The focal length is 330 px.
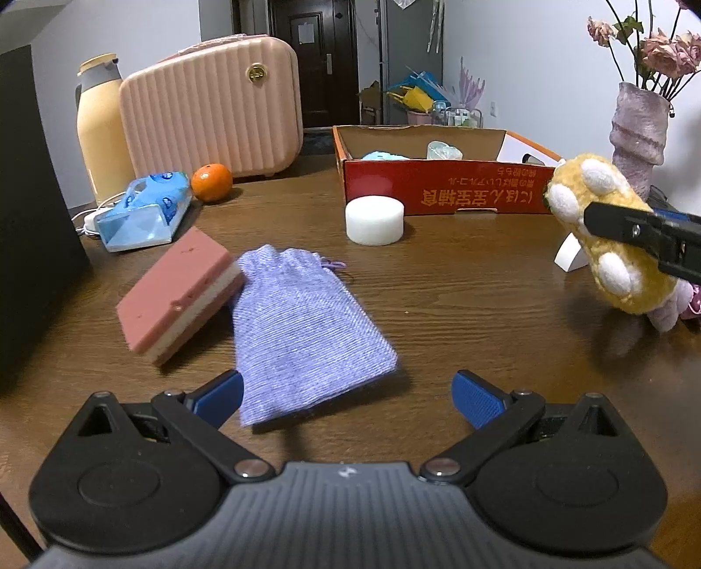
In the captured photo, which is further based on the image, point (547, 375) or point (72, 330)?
point (72, 330)

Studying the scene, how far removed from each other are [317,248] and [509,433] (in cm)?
28.2

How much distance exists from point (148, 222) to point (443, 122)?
6.516 ft

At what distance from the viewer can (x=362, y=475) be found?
57 mm

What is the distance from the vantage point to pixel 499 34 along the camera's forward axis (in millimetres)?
1262

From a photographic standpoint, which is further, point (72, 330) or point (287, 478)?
point (72, 330)

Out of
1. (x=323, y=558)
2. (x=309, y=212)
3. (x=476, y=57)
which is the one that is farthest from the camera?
(x=476, y=57)

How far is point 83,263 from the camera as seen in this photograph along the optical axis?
1.131 ft

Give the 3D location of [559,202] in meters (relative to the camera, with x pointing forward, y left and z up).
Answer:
(0.156, -0.121, 0.052)

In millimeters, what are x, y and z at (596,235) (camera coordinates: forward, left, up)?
(142, -137, 31)

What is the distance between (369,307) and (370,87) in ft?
14.774

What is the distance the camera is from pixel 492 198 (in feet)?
1.208

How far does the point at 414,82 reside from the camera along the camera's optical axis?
7.404 ft

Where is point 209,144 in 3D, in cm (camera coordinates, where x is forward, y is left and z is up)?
(45.7, 22.5, 23.9)

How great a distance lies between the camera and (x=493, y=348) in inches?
8.61

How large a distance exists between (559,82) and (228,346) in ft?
4.755

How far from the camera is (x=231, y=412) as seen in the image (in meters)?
0.123

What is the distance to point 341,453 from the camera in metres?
0.166

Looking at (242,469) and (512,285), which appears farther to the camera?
(512,285)

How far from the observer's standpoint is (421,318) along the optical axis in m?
0.246

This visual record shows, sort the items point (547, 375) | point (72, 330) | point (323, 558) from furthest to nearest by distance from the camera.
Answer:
point (72, 330) > point (547, 375) > point (323, 558)

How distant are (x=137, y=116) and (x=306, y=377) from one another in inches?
20.62

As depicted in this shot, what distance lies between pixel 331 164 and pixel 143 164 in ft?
1.118
